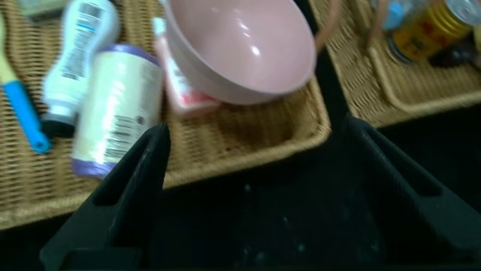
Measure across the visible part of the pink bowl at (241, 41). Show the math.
Actual size ≈ 13.1 cm
Opposite edges: (171, 52), (316, 52)
Size in the image = 316 - 171 = 145 px
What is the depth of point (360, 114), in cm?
32.6
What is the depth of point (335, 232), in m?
0.287
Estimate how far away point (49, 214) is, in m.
0.223
